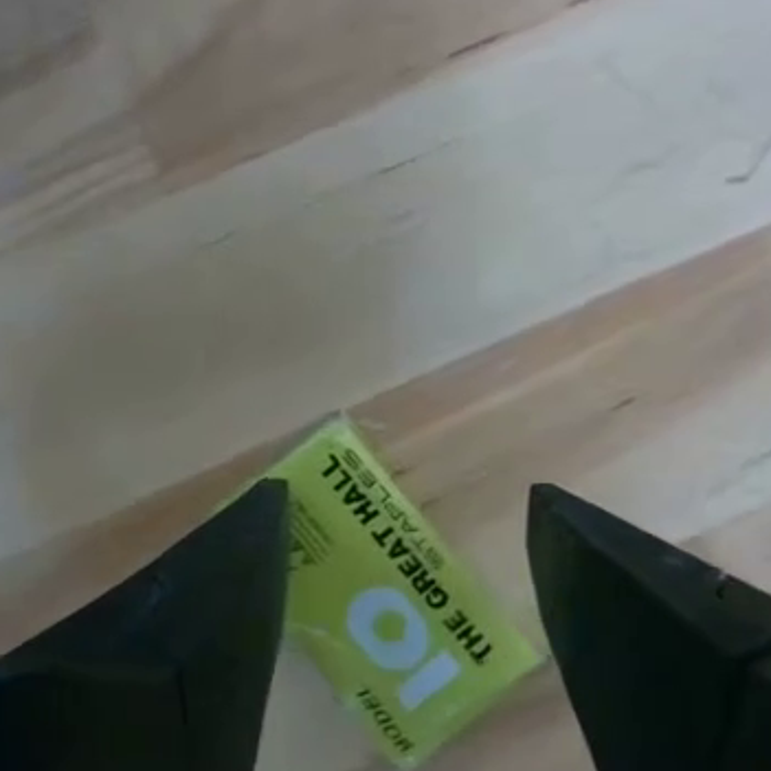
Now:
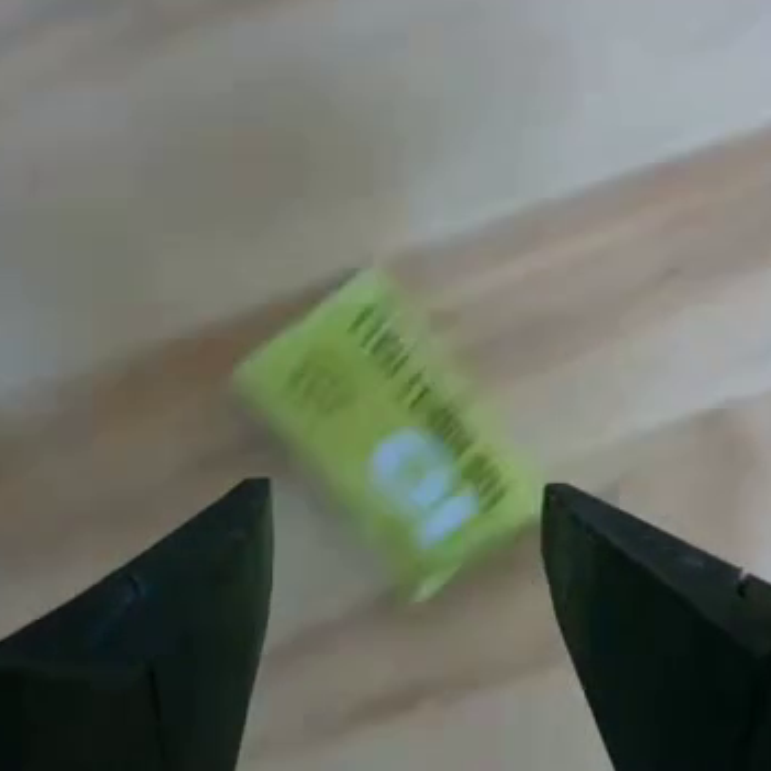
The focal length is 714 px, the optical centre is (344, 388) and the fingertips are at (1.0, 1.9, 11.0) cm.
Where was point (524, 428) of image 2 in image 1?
[501, 579]
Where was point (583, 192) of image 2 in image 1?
[537, 327]
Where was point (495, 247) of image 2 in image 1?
[456, 389]
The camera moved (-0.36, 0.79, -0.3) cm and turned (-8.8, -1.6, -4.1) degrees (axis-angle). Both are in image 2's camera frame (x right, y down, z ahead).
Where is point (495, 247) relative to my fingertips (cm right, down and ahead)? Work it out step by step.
Same point in image 1: (456, 389)
Lens distortion: small
With the camera's turn undone = (456, 389) rotated by (8.8, 1.6, 4.1) degrees = (481, 287)
Shift in y = 287 - 247 = 40 px
Pixels from centre = 287 - 388 = -101 px
Depth = (focal length * move down - pixels from centre * move ahead) / shift = (714 * 0.79 - (-101) * (-0.3)) / 40 = (564.06 - 30.3) / 40 = 533.76 / 40 = 13.3 cm
Right of the camera = (x - centre x) * depth / focal length = (495 - 344) * 13.3 / 714 = 2.8 cm
Down from the camera = (y - centre y) * depth / focal length = (247 - 388) * 13.3 / 714 = -2.6 cm
Offset = (right, down, depth) - fingertips = (2.8, -2.6, 13.3) - (1.0, 1.9, 11.0) = (1.8, -4.5, 2.3) cm
Would the fingertips close on that exact spot? no
